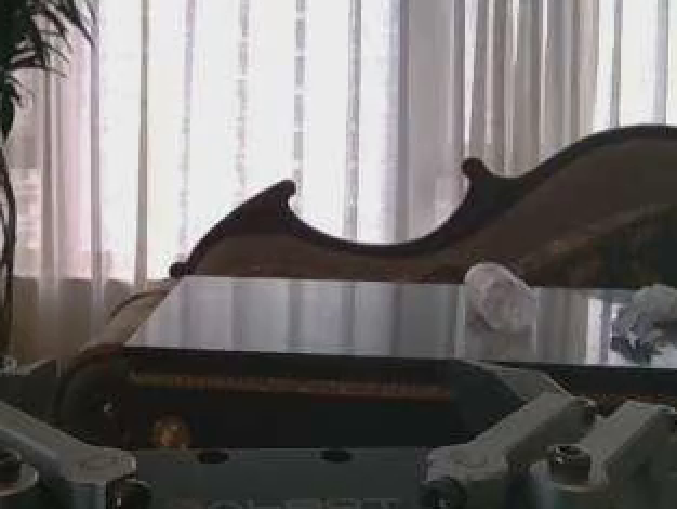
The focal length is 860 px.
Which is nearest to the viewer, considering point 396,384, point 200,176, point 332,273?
point 396,384

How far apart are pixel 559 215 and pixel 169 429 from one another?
1.817m

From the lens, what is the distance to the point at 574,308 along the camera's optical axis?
1.209m

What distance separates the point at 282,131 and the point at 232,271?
0.836 meters

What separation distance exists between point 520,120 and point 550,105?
0.400 ft

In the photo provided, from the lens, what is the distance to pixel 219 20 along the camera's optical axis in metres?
3.028

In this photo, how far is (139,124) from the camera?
3.063m

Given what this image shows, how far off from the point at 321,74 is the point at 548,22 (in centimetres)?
83.1

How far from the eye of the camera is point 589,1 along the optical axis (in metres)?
3.131

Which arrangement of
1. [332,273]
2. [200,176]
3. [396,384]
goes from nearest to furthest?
[396,384], [332,273], [200,176]

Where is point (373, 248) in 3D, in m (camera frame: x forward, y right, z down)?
(2.573, 0.096, -0.023)

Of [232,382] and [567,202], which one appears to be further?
[567,202]

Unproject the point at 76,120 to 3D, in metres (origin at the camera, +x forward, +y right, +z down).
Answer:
(3.064, -0.976, -0.500)

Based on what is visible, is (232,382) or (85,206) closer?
(232,382)

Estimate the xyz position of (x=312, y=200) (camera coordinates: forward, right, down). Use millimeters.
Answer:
(3137, -100, -201)

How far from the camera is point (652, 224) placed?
235.0 centimetres

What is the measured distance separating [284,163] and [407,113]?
1.570 ft

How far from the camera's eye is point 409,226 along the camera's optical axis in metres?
3.174

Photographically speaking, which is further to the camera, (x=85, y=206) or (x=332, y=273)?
(x=85, y=206)

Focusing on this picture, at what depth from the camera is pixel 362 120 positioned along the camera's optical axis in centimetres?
311.2

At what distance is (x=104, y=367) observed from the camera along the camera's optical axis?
165.6 centimetres

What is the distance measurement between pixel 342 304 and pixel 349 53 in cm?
205.7

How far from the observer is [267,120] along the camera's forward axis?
3.090 meters
